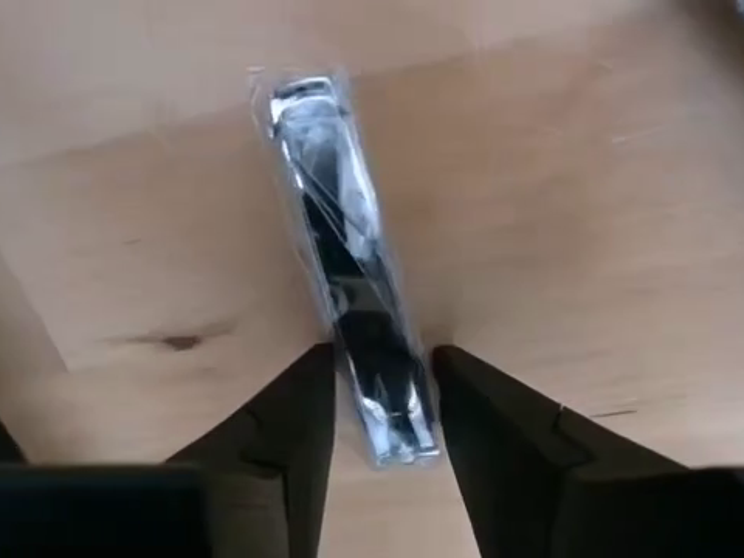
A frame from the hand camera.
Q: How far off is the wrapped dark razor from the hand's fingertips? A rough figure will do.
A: 1 in
